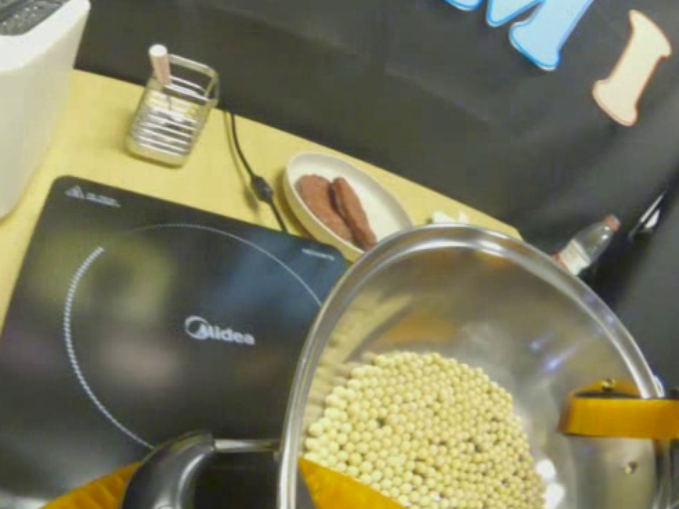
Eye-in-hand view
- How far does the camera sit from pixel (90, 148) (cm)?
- Pixel (90, 148) appears at a camera distance of 41.3 cm.
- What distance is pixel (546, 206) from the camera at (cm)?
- The camera is separated from pixel (546, 206) by 103.6 cm.
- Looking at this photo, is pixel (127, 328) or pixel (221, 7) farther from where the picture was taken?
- Measured from the camera, the farther of pixel (127, 328) and pixel (221, 7) is pixel (221, 7).
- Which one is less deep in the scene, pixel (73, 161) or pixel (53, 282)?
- Of the two, pixel (73, 161) and pixel (53, 282), the one nearest the camera is pixel (53, 282).
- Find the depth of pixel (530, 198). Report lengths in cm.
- From the viewpoint of this photo, pixel (530, 198) is 100.0 cm away.
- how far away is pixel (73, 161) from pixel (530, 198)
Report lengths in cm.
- From pixel (530, 198) to pixel (73, 161) it is 96.2 cm.
